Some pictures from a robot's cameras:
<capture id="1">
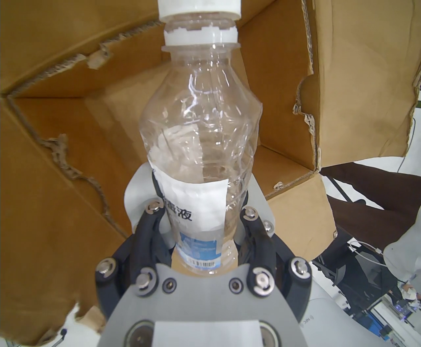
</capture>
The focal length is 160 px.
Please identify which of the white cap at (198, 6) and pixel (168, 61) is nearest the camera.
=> the white cap at (198, 6)
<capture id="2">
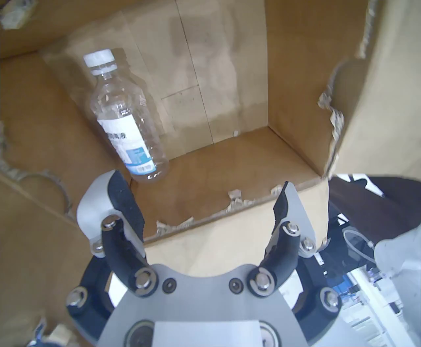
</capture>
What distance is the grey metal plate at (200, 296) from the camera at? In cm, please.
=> approximately 5.3 cm
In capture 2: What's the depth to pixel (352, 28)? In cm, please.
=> approximately 10.3 cm
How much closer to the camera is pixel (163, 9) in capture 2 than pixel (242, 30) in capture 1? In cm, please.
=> 7.8 cm
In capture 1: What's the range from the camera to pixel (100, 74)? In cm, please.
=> approximately 18.2 cm
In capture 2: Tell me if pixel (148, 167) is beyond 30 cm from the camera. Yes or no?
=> no
